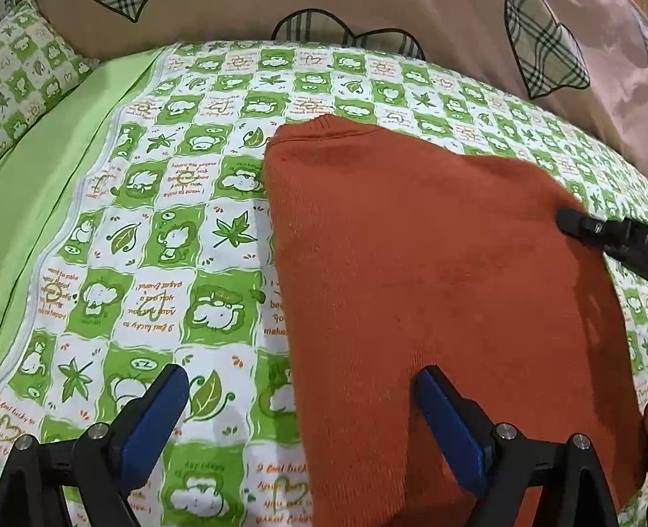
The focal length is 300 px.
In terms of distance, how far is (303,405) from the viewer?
0.126 meters

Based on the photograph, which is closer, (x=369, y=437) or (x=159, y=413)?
(x=159, y=413)

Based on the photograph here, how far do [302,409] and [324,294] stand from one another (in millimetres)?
55

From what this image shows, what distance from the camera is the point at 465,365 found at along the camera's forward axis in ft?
0.456

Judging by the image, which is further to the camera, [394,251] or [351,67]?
[351,67]

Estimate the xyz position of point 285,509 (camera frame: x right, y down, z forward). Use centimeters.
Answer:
(-1.6, 11.3, 10.6)

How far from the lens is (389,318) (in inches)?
5.42

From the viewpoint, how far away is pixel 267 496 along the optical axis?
4.25 inches

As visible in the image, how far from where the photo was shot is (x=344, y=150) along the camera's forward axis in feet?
0.664

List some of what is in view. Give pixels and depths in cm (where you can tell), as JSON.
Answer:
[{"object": "folded rust-orange knitted garment", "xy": [430, 297], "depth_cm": 14.6}, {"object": "black bar", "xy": [626, 243]}]

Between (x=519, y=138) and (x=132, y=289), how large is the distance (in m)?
0.425

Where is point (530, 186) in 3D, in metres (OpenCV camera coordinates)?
(0.178, -0.068, 0.210)

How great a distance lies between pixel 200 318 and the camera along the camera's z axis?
0.507 ft

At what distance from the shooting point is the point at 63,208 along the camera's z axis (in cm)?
18.2

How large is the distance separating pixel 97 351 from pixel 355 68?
14.62 inches

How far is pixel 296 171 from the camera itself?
0.622 ft

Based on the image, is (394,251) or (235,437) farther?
(394,251)

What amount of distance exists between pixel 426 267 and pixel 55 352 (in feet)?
0.741
